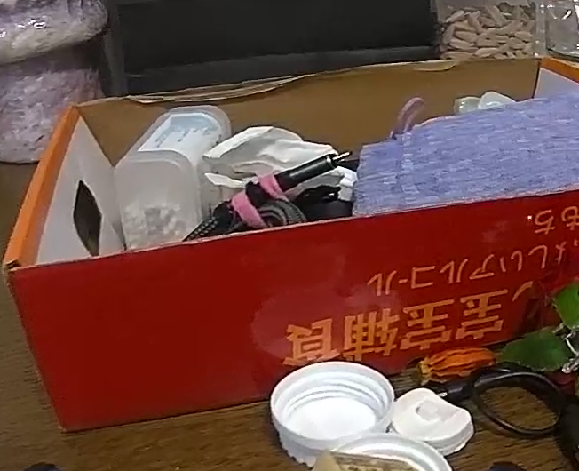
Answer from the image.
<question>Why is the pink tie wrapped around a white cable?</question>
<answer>The cable it's around is black, not white.</answer>
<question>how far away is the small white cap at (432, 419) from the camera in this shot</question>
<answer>0.212m.</answer>
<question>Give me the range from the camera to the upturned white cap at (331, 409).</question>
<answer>0.211m.</answer>
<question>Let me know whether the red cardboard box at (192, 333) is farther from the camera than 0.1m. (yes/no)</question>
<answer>Yes.</answer>
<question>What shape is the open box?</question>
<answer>Rectangular</answer>
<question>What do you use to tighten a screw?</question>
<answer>A screwdriver</answer>
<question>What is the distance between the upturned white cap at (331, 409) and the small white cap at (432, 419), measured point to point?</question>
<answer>0.034m.</answer>
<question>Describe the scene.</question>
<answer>An open cardboard box sits on a brown table, holding a clear plastic container, a bundled cable, white crumpled material and folded purple cloth. White lids, a black cable and some artificial-looking leaves lie in front of it. Plastic-wrapped items and a dark object are behind.</answer>
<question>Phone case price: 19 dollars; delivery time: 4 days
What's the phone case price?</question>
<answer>19 dollars</answer>
